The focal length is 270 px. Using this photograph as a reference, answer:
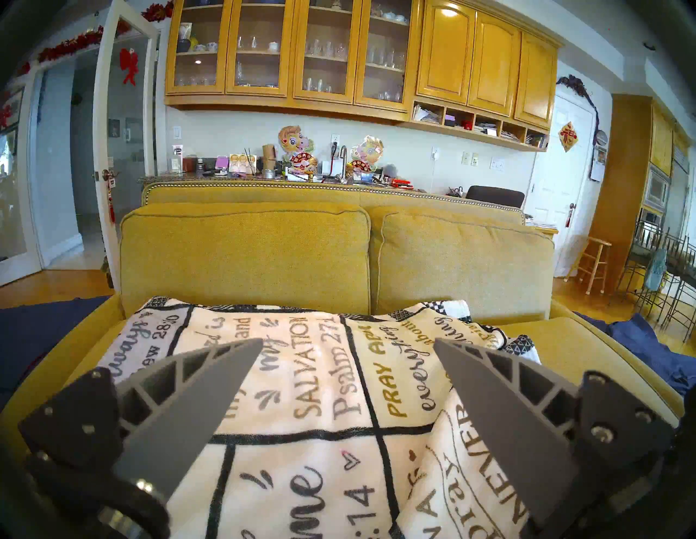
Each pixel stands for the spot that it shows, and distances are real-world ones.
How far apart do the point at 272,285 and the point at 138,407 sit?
56.1 centimetres

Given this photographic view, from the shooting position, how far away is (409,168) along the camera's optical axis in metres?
2.273

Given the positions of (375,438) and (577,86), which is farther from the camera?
(577,86)

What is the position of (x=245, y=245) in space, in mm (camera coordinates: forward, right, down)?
(609, -239, -57)

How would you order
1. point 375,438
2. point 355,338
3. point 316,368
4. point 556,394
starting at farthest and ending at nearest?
1. point 355,338
2. point 316,368
3. point 375,438
4. point 556,394

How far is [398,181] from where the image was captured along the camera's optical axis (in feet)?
5.929

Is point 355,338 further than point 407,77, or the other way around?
point 407,77

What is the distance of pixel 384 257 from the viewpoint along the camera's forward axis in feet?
2.338

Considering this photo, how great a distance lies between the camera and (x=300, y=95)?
5.477 ft

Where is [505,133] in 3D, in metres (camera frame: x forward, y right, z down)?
(2.020, 1.315, -1.141)

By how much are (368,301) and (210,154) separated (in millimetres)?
1937

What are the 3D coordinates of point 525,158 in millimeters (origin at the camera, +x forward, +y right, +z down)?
(2392, 1759, -1111)

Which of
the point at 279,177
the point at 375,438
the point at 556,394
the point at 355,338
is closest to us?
the point at 556,394

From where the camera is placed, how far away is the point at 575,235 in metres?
2.826

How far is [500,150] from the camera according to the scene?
232.7 centimetres

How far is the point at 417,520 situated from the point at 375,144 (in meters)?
2.350

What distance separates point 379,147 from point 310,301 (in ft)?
6.346

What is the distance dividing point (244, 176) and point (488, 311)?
1.580m

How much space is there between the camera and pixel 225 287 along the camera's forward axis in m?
0.590

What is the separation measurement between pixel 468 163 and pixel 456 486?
8.635ft

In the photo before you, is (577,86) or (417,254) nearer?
(417,254)

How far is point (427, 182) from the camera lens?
2341 mm

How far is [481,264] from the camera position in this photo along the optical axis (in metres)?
0.718
